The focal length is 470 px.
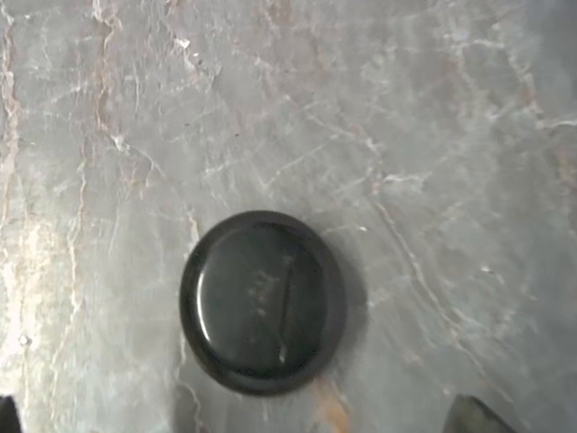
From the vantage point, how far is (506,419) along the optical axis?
0.507 ft

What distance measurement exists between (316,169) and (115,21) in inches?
3.77

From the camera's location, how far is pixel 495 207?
16.8cm

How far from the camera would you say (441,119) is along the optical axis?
0.173 meters

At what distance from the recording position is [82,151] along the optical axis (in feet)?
0.525

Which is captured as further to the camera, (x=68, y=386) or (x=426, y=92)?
(x=426, y=92)

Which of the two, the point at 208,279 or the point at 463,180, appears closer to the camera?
the point at 208,279

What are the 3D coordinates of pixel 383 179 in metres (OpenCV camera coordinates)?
(0.032, -0.013, 0.167)

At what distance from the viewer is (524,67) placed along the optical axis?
0.180m

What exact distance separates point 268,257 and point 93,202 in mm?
66

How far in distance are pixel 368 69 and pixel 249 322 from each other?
0.097 meters

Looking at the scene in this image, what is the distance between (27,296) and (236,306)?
0.237 ft

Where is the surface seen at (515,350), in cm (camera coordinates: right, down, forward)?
(6.7, 3.7, 15.9)

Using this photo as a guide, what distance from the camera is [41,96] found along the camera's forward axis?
0.163 m

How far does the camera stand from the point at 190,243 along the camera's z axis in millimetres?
157

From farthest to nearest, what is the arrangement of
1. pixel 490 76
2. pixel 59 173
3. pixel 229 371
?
pixel 490 76 → pixel 59 173 → pixel 229 371

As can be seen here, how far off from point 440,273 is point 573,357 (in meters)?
0.043

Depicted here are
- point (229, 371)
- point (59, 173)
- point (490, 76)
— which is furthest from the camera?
point (490, 76)

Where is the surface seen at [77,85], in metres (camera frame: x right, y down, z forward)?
(-0.080, -0.046, 0.165)

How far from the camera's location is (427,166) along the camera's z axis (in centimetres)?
16.9

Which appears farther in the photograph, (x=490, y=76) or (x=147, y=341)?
(x=490, y=76)

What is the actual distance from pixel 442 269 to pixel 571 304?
0.128 feet

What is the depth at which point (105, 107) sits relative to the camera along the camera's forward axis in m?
0.164
